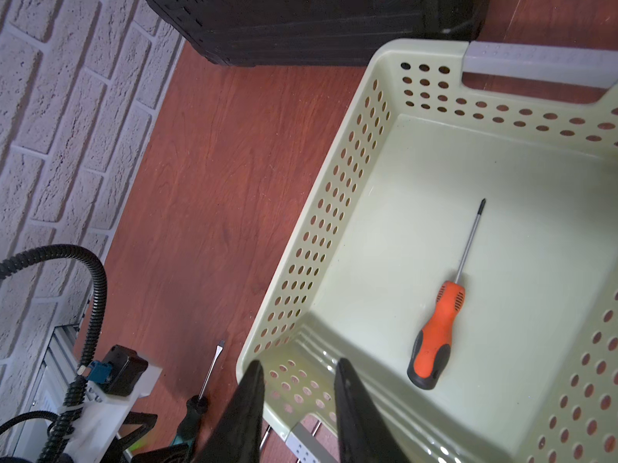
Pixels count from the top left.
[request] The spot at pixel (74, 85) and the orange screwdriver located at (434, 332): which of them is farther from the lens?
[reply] spot at pixel (74, 85)
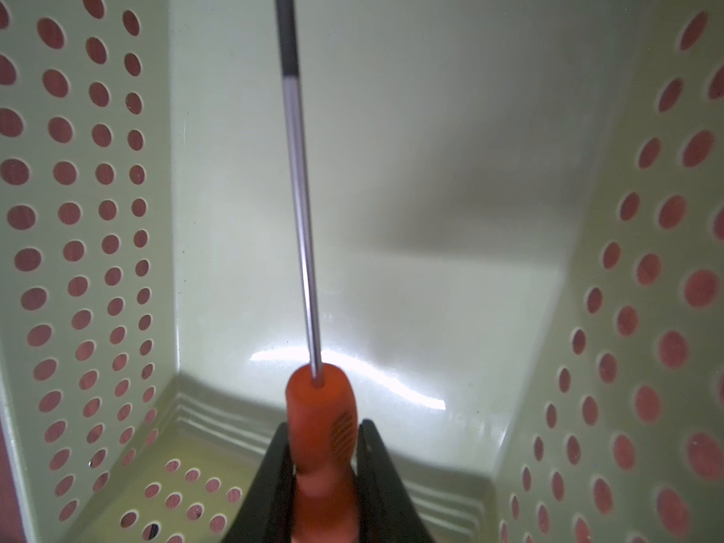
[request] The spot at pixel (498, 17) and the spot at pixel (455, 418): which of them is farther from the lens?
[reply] spot at pixel (455, 418)
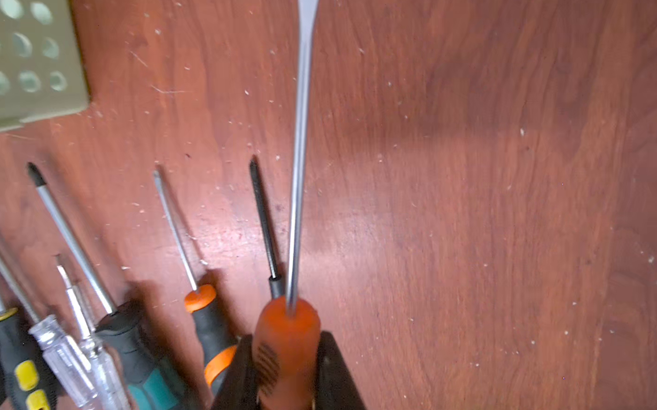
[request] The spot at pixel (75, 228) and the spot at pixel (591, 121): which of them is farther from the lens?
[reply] spot at pixel (75, 228)
